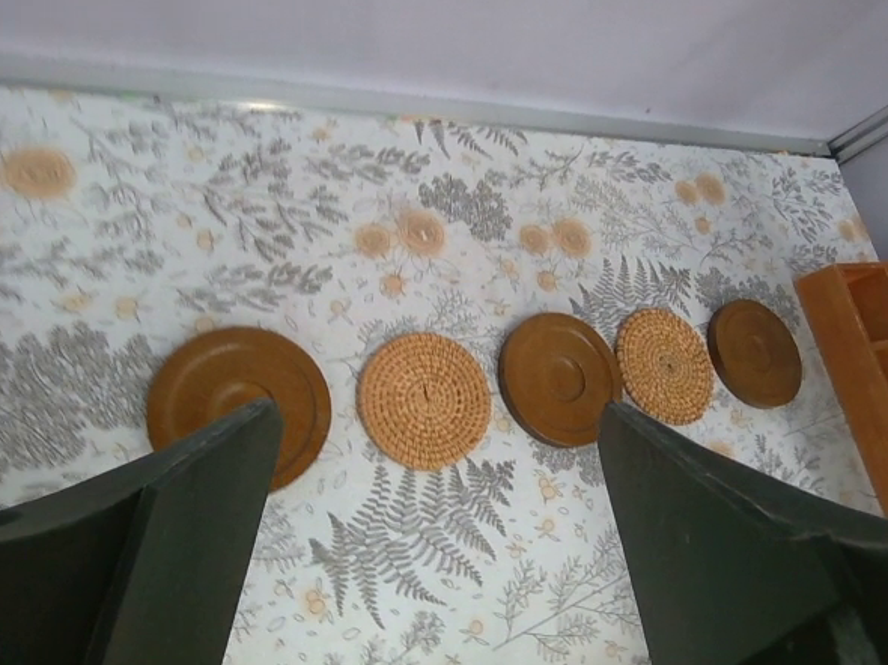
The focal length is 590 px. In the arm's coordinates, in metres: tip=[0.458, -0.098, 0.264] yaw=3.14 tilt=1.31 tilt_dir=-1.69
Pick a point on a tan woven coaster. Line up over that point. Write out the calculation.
Tan woven coaster: at (423, 387)
Where the gripper would land: (284, 517)
Error right in the picture ≈ 0.086 m
Error up in the picture ≈ 0.092 m
Picture right, in the arm's axes = (cos(yaw), sin(yaw)) = (cos(3.14), sin(3.14)) = (-1.000, 0.002)
Picture up, in the arm's axes = (-sin(yaw), cos(yaw)) = (-0.002, -1.000)
Move = error right × picture right + error up × picture up = 0.086 × (-1.000, 0.002) + 0.092 × (-0.002, -1.000) = (-0.086, -0.092) m
New position = tip + move = (0.458, -0.098) + (-0.086, -0.092) = (0.372, -0.190) m
Distance to move = √((-0.086)² + (-0.092)²) = 0.126 m
Lined up before moving (within 0.02 m)? 0.126 ≥ 0.02, so no
